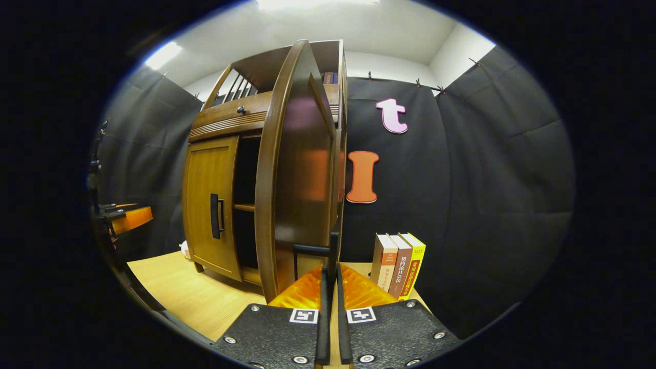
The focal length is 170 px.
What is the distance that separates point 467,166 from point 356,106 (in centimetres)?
79.4

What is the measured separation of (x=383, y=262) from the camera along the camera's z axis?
0.41m

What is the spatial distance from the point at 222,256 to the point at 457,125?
4.636 feet

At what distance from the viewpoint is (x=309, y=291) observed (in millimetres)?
88

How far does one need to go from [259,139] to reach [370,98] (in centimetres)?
84.9

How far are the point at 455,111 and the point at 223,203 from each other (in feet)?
4.45

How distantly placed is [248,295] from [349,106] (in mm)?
1224

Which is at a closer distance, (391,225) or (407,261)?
(407,261)

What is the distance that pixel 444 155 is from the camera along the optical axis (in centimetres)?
82.6

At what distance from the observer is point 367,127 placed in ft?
2.96

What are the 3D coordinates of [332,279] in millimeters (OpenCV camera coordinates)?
(3, 81, 111)

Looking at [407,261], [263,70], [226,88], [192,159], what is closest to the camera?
[407,261]

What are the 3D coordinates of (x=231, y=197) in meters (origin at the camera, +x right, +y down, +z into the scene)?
(-0.286, 0.031, 0.415)

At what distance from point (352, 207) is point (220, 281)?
795mm

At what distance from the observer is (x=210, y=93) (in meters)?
0.49

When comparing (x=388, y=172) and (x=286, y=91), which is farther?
(x=388, y=172)

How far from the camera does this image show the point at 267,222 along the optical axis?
0.365 feet

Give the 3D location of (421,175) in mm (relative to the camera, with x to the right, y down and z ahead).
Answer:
(536, -85, 849)

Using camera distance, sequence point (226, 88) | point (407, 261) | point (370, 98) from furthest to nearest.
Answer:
point (226, 88), point (370, 98), point (407, 261)

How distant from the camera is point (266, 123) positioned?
0.386 ft

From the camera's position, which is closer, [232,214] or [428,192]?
[232,214]

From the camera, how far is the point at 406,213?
85.2cm

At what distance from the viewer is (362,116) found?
0.91m
